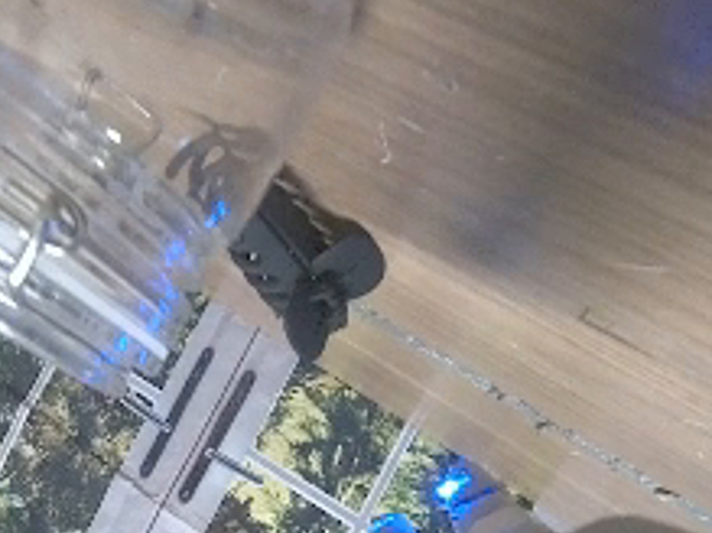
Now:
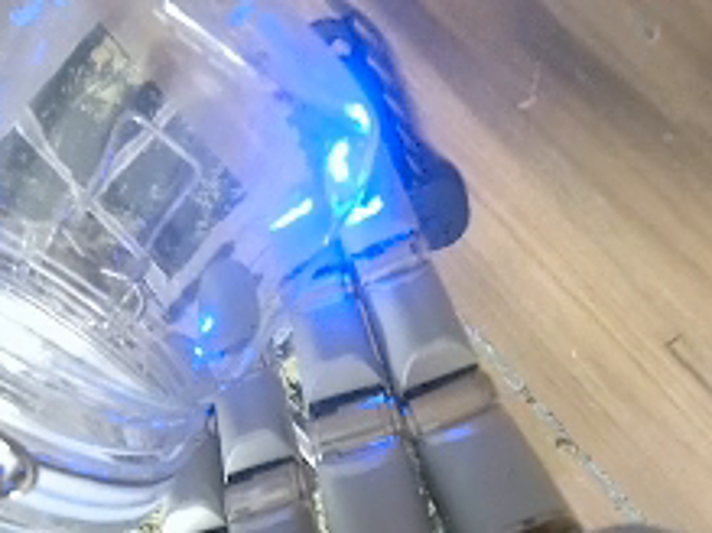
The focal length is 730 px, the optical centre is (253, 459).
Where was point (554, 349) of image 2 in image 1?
[498, 346]
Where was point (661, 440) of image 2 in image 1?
[617, 399]
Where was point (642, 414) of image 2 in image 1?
[591, 382]
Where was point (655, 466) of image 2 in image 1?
[623, 423]
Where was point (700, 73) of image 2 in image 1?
[498, 104]
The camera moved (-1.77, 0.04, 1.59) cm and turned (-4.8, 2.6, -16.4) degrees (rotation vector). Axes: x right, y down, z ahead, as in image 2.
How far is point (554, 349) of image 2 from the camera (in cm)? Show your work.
Match in image 1: (498, 346)
Lens distortion: small, but non-square pixels can throw off triangulation
Estimated depth: about 27.5 cm
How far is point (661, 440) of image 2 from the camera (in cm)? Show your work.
Match in image 1: (617, 399)
Lens distortion: small
Without the rotation = (617, 399) rotated by (4.8, -2.6, 16.4) degrees = (589, 439)
Shift in x = 589 - 661 = -72 px
Pixels from centre = 589 - 253 = 336 px
Depth = (focal length * move right - pixels from centre * move ahead) / shift = (730 * (-1.77) - 336 * 1.59) / (-72) = (-1292.1 - 534.24) / (-72) = -1826.34 / (-72) = 25.4 cm
